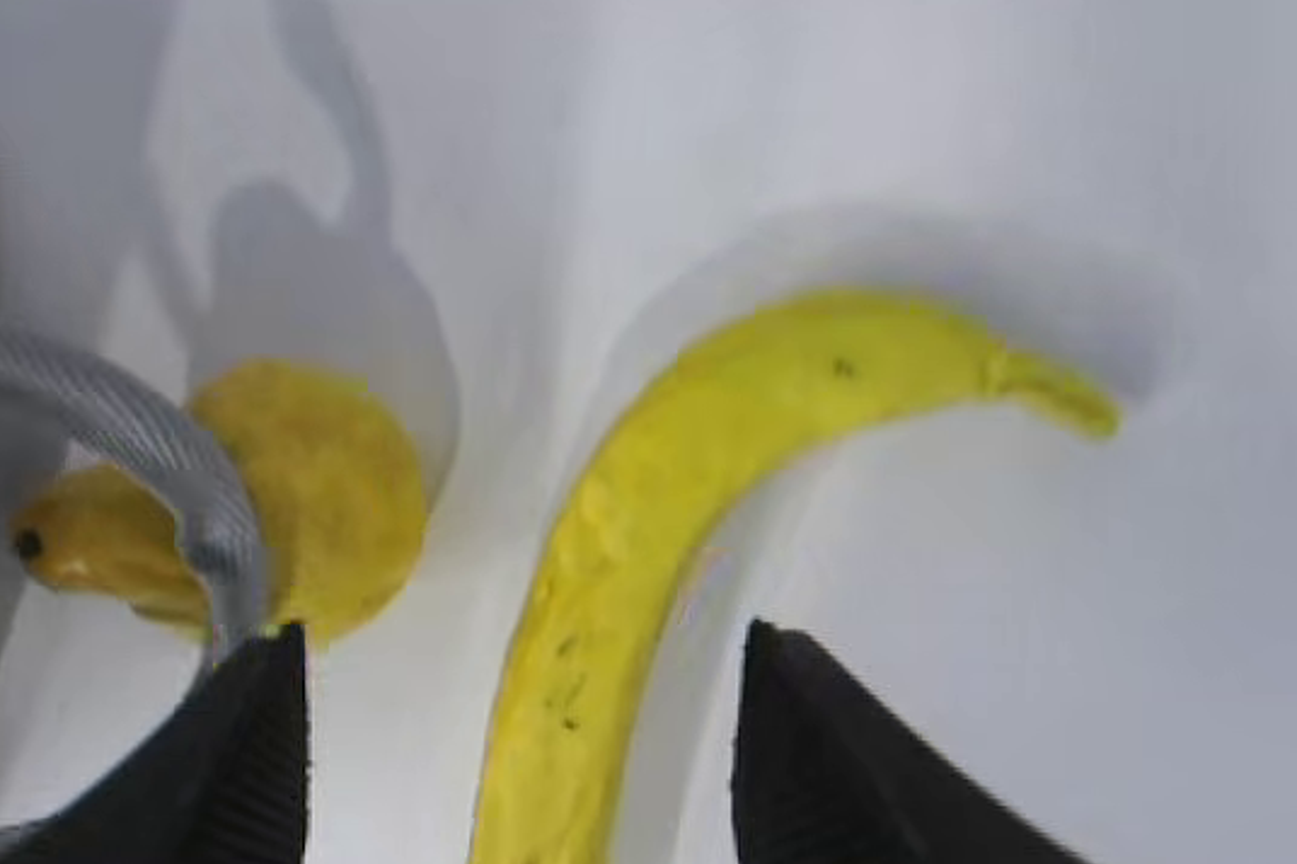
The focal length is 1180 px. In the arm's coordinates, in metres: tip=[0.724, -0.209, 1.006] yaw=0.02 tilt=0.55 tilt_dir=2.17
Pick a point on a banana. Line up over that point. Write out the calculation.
Banana: at (579, 659)
Where the gripper would land: (737, 583)
Error right in the picture ≈ -0.033 m
Error up in the picture ≈ -0.016 m
Picture right, in the arm's axes = (cos(yaw), sin(yaw)) = (cos(0.02), sin(0.02)) = (1.000, 0.020)
Picture up, in the arm's axes = (-sin(yaw), cos(yaw)) = (-0.020, 1.000)
Move = error right · picture right + error up · picture up = -0.033 · (1.000, 0.020) + (-0.016) · (-0.020, 1.000) = (-0.033, -0.017) m
Goal = tip + move = (0.724, -0.209) + (-0.033, -0.017) = (0.691, -0.226) m
Length of the move = √((-0.033)² + (-0.017)²) = 0.037 m
Lined up before the move (within 0.02 m)? 0.037 ≥ 0.02, so no
